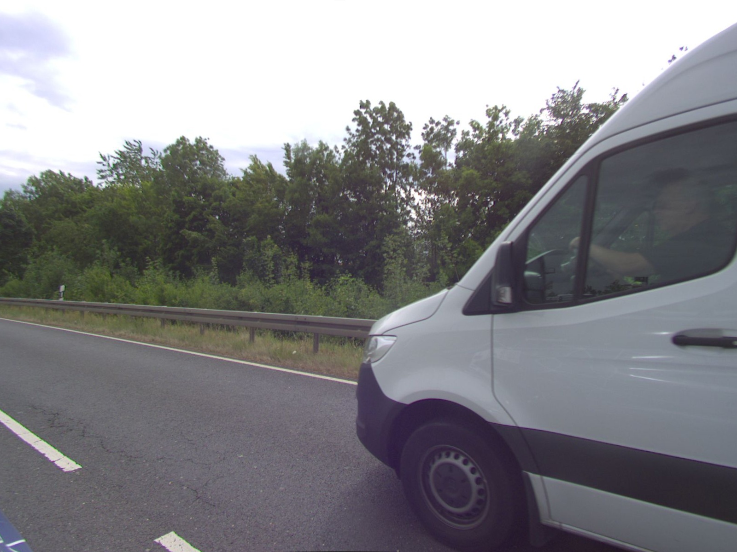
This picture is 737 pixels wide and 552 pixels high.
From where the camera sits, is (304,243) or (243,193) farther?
(243,193)

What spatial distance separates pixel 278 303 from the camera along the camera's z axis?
42.1ft

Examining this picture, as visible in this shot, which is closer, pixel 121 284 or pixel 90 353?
pixel 90 353

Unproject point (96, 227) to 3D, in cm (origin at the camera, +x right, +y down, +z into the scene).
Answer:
(-1800, -312, 2913)

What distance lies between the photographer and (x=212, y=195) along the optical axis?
2707cm

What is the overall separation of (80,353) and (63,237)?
3612 cm

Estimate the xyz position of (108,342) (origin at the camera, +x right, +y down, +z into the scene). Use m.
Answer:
(-6.20, 1.55, 10.55)

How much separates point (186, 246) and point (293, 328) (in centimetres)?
2202

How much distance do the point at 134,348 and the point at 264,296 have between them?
3.92 meters

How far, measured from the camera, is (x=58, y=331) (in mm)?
13352

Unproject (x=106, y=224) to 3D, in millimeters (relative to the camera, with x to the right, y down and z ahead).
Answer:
(-17555, -3348, 29544)

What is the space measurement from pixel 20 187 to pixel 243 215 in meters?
31.9

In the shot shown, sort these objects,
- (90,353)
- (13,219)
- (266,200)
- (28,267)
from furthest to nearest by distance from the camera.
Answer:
(13,219) > (28,267) > (266,200) > (90,353)

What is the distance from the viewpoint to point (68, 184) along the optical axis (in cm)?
4280

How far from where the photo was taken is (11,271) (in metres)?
29.7

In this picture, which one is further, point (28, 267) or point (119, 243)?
point (119, 243)

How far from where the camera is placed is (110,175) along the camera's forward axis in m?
35.8

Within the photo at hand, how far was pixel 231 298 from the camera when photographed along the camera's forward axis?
46.2 feet

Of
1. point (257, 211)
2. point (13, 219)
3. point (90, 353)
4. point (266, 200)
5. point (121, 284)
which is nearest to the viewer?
point (90, 353)

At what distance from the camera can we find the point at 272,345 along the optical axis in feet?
32.6

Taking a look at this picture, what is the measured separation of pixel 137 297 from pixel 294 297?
10.8m

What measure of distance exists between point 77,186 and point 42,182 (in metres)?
2.96

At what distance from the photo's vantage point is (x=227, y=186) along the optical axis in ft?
93.9
